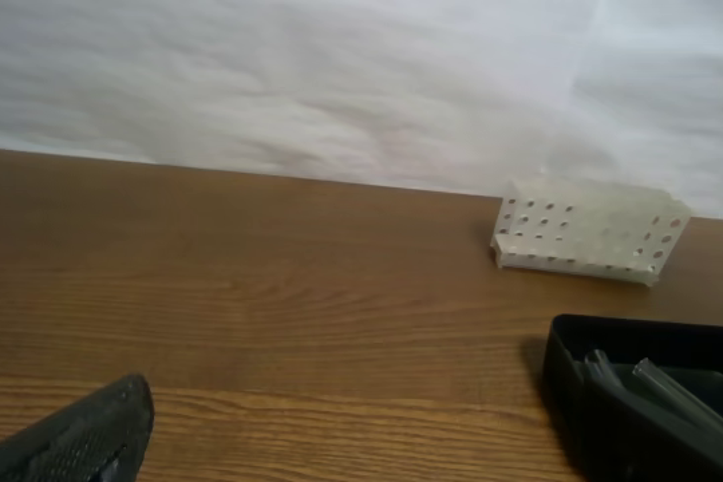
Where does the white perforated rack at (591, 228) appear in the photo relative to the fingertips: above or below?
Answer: Above
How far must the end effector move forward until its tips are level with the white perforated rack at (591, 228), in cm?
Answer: Approx. 36.0 centimetres
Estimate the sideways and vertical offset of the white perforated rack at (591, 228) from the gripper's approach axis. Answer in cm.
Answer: 23.8 centimetres to the right, 11.8 centimetres down
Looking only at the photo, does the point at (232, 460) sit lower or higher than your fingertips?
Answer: Lower
